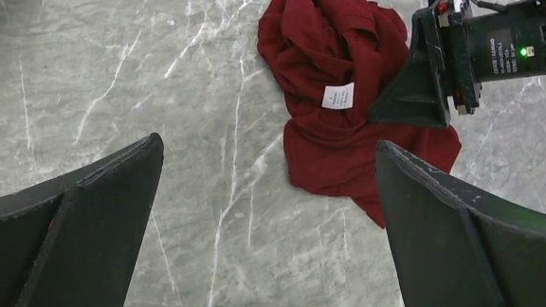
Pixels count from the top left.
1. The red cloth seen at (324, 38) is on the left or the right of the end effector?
Right
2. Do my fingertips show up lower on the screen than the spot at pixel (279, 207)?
No
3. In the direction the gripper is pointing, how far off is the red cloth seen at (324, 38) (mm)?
207 millimetres
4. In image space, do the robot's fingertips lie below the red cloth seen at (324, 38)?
Yes
